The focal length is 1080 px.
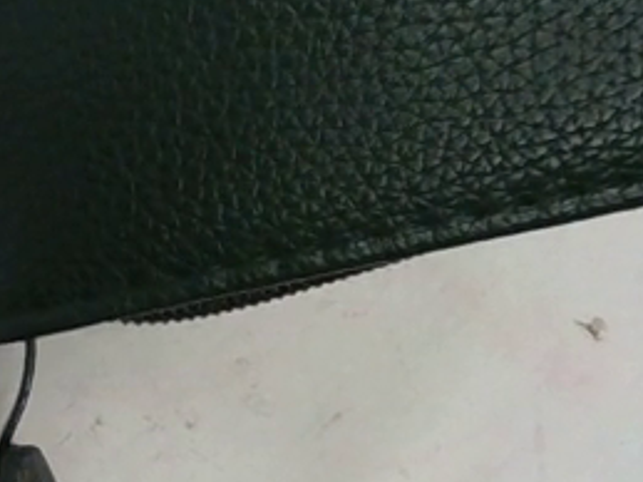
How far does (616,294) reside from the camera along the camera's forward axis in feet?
0.722

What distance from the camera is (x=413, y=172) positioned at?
12.2 cm

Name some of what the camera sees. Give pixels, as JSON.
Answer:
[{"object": "thin cord", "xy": [23, 391]}]

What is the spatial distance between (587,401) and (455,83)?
0.113 metres

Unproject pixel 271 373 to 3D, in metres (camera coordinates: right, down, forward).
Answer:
(-0.008, 0.021, 0.177)

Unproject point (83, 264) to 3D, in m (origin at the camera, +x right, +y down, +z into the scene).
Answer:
(-0.028, 0.003, 0.125)

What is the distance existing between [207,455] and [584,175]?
0.078 meters

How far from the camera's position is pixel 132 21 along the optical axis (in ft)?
0.394

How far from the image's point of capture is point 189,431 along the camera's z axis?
0.554 feet

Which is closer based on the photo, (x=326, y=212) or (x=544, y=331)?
(x=326, y=212)

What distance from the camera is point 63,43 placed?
4.76 inches

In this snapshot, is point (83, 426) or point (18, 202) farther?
point (83, 426)

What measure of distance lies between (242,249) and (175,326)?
47 mm

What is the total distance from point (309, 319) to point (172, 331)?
0.025 m

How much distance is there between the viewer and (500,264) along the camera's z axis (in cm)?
20.4

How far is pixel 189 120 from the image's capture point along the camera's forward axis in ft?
0.400

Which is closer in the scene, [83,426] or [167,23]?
[167,23]

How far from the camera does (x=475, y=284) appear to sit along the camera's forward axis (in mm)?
201
